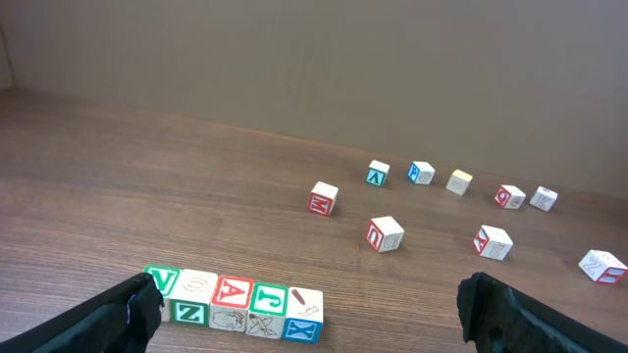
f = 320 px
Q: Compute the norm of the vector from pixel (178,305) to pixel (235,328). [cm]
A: 4.9 cm
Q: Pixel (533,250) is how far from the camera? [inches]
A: 17.4 in
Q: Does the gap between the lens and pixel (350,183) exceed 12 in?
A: Yes
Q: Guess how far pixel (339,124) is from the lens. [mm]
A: 604 mm
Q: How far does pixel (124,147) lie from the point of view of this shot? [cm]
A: 46.8 cm
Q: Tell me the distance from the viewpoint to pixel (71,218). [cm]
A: 33.0 cm
